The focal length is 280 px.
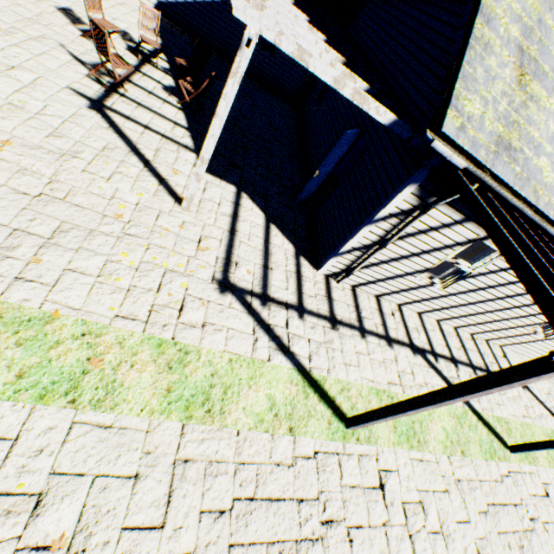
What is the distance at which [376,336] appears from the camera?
6.19 metres

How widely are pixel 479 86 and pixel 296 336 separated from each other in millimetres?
4687

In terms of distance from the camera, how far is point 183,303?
4242 millimetres

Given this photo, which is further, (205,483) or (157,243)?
(157,243)

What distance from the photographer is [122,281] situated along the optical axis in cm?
395

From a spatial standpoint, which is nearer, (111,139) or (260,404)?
(260,404)

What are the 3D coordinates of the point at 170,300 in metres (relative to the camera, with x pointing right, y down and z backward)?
(-1.59, 0.36, -4.16)

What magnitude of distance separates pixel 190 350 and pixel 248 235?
113 inches

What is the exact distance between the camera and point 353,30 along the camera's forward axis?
9586 millimetres

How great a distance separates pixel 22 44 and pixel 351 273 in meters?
8.37

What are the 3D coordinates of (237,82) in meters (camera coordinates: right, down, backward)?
(-0.53, -2.62, -3.74)

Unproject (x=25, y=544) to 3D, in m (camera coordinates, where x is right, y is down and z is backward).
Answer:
(-2.08, 2.22, -2.29)

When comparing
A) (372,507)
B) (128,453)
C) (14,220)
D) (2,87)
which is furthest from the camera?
(2,87)

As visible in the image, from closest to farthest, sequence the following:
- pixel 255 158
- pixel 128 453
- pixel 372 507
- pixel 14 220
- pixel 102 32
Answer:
pixel 128 453 → pixel 14 220 → pixel 372 507 → pixel 102 32 → pixel 255 158

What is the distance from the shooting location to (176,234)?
4930 mm

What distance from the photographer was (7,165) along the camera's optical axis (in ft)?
13.3

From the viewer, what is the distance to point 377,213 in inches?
201

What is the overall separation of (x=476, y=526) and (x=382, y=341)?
3318 mm

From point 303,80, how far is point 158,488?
14.2 meters

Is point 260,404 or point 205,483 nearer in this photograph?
point 205,483

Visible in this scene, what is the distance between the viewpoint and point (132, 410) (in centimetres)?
318

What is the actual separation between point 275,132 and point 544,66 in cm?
703

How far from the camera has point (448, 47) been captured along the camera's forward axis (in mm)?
4906
